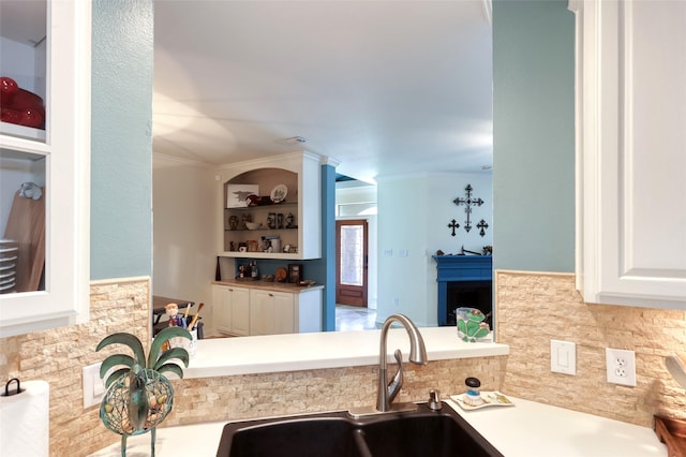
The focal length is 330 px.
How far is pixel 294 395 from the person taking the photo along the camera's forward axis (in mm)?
1146

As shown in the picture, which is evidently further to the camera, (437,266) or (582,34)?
(437,266)

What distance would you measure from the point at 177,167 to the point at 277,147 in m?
1.56

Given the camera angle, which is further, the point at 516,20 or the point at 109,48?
the point at 516,20

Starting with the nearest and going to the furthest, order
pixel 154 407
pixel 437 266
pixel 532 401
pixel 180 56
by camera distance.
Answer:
pixel 154 407
pixel 532 401
pixel 180 56
pixel 437 266

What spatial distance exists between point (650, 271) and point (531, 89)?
768mm

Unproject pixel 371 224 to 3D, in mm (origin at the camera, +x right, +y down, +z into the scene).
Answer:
(646, -85, 7559)

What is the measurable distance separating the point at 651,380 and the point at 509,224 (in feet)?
2.14

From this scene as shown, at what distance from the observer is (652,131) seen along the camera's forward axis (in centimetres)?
85

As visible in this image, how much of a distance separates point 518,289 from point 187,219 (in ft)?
14.7

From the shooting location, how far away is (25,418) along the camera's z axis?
706mm

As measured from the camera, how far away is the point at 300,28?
1698 mm

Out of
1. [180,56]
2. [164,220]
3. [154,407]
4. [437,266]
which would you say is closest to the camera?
[154,407]

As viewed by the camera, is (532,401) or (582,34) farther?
(532,401)

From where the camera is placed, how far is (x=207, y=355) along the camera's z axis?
1.19 meters

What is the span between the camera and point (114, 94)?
3.25ft

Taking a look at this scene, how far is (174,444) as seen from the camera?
37.7 inches

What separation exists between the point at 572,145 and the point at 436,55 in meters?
1.08

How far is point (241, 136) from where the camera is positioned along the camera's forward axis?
3.55 metres

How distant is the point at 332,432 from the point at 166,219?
4096 millimetres

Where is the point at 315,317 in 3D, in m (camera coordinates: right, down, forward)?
(-0.36, 1.17, 4.40)

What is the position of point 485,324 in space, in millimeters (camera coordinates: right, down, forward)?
(581, 392, 1359)

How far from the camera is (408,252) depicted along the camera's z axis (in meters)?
5.52
